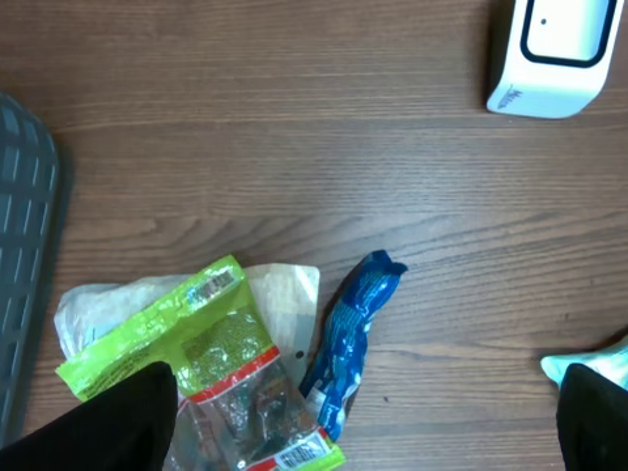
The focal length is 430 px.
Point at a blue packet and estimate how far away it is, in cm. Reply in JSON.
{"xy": [329, 386], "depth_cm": 34.9}
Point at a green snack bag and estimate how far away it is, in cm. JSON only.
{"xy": [247, 429], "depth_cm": 32.1}
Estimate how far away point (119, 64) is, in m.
0.395
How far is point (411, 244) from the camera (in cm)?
40.1
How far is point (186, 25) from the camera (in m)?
0.401
